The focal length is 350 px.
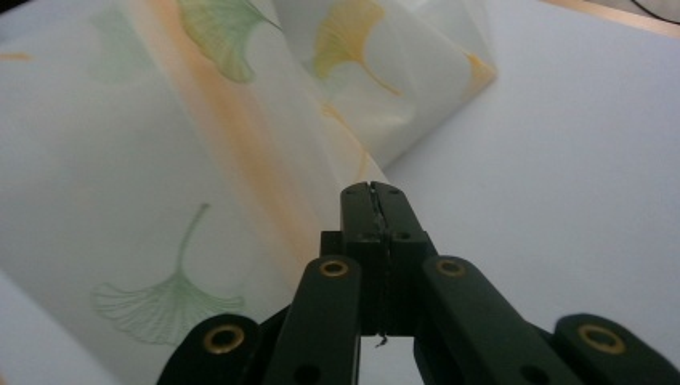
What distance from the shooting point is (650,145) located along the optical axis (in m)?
0.257

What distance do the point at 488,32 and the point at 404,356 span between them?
300mm

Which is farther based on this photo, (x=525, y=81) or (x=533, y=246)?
(x=525, y=81)

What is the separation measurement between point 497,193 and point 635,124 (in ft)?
0.437

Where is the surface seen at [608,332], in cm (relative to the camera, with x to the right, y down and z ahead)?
(4.7, 2.4, 6.0)

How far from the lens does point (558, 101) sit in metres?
0.283

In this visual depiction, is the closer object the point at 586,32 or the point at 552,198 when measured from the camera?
the point at 552,198

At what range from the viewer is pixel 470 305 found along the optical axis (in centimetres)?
6.3

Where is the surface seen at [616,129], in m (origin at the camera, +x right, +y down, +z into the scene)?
(0.213, -0.048, 0.266)

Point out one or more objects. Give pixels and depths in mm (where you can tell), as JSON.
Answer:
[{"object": "white table", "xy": [576, 151], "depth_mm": 257}, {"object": "leaf-printed cloth", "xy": [153, 161]}]

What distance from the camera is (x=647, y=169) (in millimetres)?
246

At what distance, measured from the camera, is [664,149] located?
254 millimetres

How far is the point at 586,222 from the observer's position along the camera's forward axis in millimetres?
228

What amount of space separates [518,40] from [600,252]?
0.686 ft

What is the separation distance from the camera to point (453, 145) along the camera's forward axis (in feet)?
0.869

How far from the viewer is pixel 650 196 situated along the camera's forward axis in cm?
23.6

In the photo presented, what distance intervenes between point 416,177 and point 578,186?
112 millimetres

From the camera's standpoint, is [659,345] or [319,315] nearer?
[319,315]
